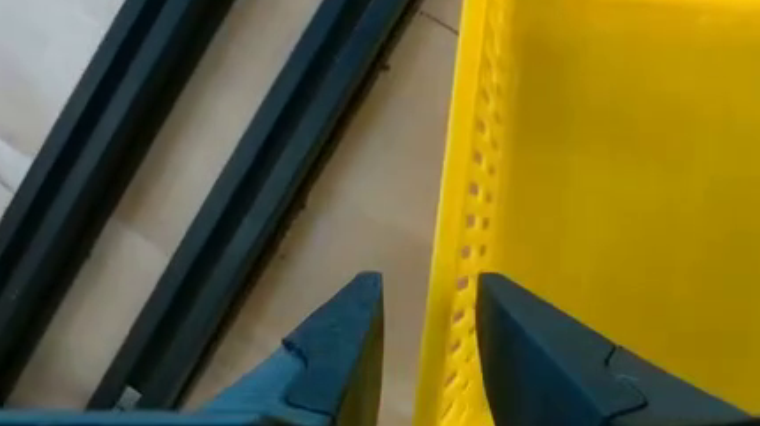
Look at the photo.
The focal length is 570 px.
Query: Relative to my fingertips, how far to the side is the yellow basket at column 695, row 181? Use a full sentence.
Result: To be in line with the yellow basket at column 695, row 181, the fingertips should slide 7.7 cm right.
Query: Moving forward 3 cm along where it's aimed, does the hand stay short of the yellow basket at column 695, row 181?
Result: Yes.
